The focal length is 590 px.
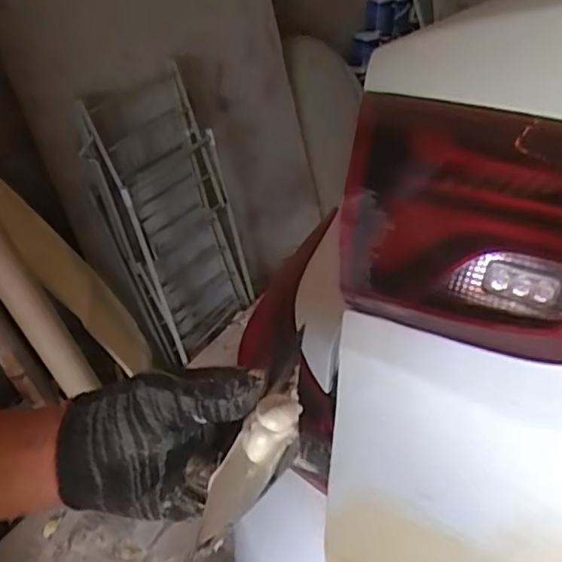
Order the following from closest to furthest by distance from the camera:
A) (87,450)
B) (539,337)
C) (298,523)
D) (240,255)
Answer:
(539,337)
(87,450)
(298,523)
(240,255)

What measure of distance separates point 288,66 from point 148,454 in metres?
1.005

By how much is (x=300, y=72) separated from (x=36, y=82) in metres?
0.488

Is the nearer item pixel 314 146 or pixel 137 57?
pixel 137 57

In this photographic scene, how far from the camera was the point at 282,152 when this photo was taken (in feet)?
4.422

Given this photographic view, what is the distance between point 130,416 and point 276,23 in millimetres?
930

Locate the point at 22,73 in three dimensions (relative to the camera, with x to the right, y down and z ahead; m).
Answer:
(-0.429, -0.344, 0.977)

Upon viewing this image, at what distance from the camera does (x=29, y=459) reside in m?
0.330

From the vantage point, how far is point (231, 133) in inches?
49.69

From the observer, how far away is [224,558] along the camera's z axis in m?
1.242

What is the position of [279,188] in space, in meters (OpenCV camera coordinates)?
(-0.003, -0.225, 1.441)

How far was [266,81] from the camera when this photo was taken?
3.827 ft

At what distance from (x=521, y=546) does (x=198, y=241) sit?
4.050 ft

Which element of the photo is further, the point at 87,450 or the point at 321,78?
the point at 321,78

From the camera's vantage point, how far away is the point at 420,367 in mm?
316

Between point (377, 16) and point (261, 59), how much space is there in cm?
22.3

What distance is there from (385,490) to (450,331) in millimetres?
89

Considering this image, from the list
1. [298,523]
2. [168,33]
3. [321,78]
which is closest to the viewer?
[298,523]

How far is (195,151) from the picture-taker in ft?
3.980

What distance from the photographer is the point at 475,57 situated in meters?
0.296

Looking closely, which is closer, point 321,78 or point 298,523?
point 298,523

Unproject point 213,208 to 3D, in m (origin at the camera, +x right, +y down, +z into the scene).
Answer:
(-0.159, -0.172, 1.392)

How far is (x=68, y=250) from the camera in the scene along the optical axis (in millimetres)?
1177
